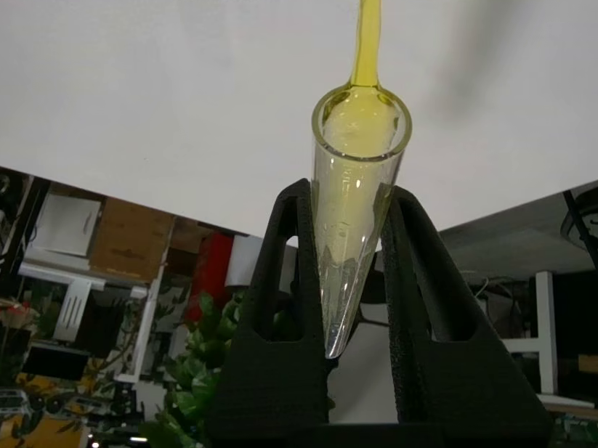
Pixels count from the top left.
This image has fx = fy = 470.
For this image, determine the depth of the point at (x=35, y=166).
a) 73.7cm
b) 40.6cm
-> b
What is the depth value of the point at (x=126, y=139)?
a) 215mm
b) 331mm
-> b
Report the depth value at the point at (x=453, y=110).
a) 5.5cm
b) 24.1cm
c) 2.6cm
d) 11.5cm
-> b
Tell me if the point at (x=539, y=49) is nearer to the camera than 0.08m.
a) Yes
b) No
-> b
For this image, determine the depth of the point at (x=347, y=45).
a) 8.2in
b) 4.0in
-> a
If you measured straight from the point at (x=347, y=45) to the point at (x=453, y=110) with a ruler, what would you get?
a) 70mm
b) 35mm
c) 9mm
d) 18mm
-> a
